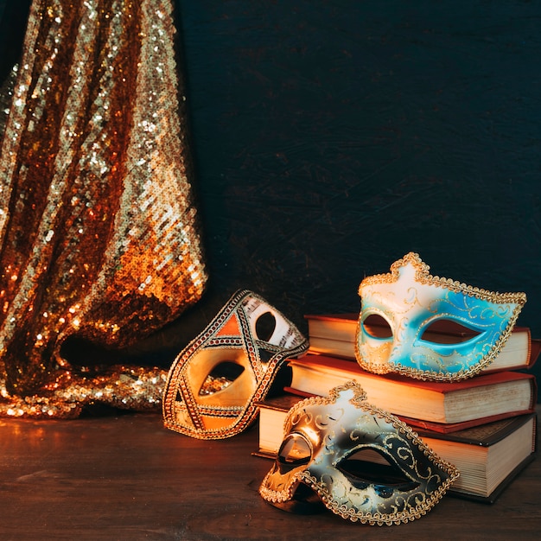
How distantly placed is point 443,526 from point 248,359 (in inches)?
16.5

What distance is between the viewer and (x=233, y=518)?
66 centimetres

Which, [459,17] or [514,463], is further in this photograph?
[459,17]

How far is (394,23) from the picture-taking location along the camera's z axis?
1247 millimetres

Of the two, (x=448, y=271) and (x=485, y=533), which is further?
(x=448, y=271)

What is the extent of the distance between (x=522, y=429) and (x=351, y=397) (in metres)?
0.29

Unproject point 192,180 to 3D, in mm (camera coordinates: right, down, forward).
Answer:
(-156, -180, 1269)

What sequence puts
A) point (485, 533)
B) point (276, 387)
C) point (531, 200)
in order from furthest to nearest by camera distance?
point (531, 200) → point (276, 387) → point (485, 533)

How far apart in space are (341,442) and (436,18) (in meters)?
0.92

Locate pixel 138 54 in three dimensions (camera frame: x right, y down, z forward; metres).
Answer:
(-0.26, -0.42, 1.25)

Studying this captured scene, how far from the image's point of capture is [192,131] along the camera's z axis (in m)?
1.32

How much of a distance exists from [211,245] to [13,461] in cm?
59

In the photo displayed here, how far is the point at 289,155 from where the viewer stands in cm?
128

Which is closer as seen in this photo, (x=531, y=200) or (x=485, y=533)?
(x=485, y=533)

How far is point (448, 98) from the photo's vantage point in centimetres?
123

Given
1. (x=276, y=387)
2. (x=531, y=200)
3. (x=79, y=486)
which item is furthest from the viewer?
(x=531, y=200)

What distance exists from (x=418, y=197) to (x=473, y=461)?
0.64 metres

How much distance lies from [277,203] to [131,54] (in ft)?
1.36

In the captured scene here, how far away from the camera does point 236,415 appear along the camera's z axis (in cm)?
97

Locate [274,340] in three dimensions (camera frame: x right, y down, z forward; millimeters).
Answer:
(7, 118, 1079)

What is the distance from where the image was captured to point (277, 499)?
0.66 m

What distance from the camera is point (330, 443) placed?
0.66 meters

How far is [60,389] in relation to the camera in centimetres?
117
